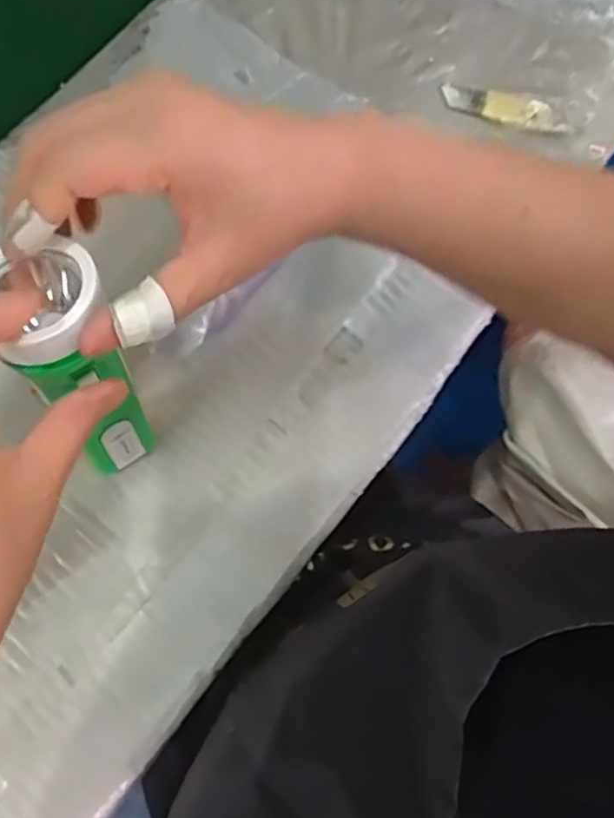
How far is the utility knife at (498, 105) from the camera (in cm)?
48.4
